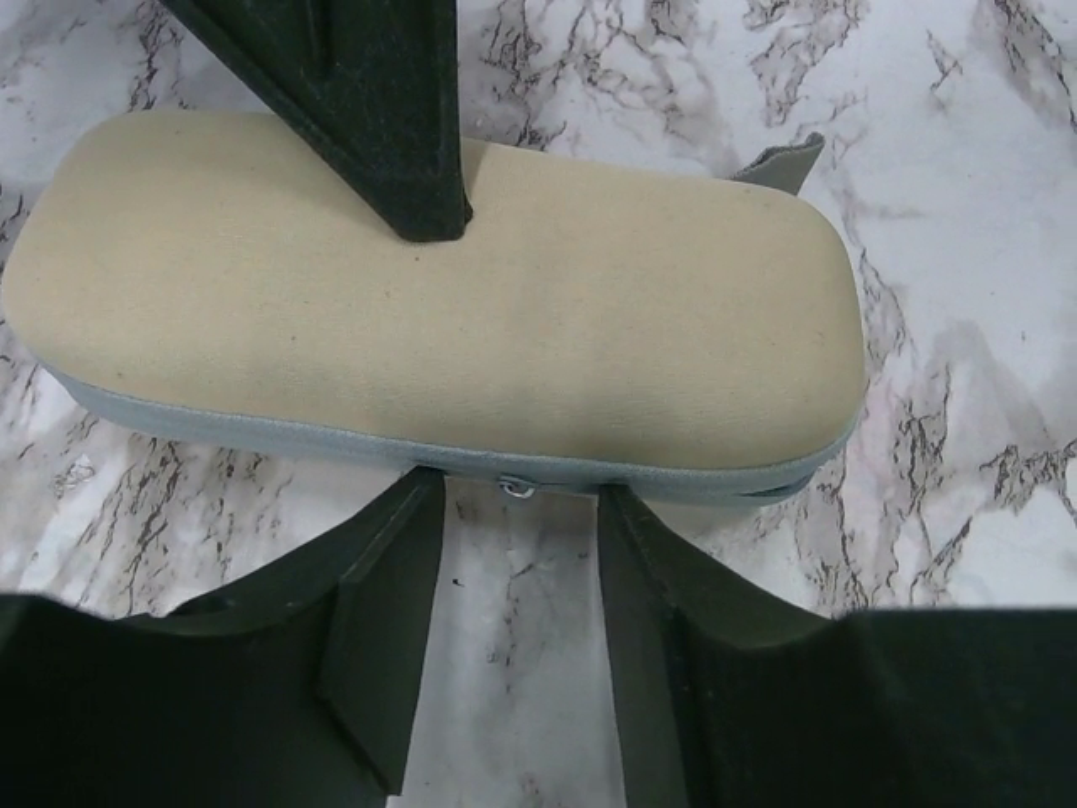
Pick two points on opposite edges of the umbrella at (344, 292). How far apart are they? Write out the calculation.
Real span ~ 17.0 cm
Edges: (11, 254), (864, 353)
Apparent span = sqrt((864 - 11)**2 + (353 - 254)**2) = 859 px
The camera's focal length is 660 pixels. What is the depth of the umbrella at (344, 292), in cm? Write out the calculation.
Distance from the camera = focal length * real span / apparent span = 660 * 17.0 / 859 = 13.1 cm
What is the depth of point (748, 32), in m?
0.22
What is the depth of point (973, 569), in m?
0.17
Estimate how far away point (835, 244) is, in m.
0.14
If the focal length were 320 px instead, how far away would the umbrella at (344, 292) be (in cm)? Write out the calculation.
Distance from the camera = focal length * real span / apparent span = 320 * 17.0 / 859 = 6.3 cm
